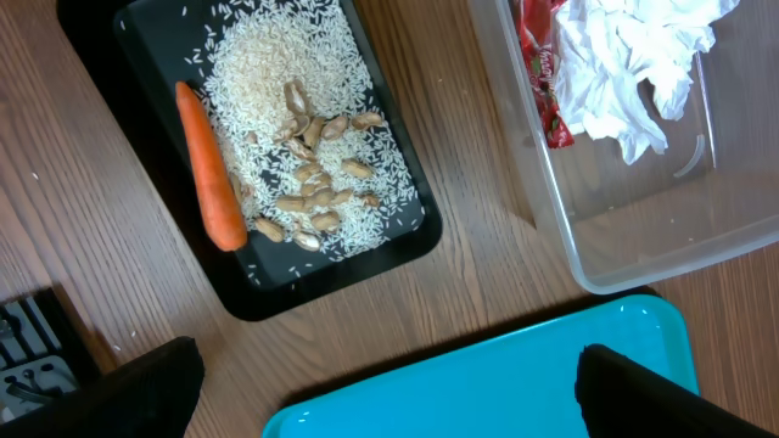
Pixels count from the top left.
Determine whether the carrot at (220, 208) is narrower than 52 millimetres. Yes.
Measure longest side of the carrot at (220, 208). It's about 135 millimetres long.
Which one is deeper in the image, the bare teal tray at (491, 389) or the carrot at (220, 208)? The bare teal tray sits farther back.
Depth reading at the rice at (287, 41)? Maybe 297 millimetres.
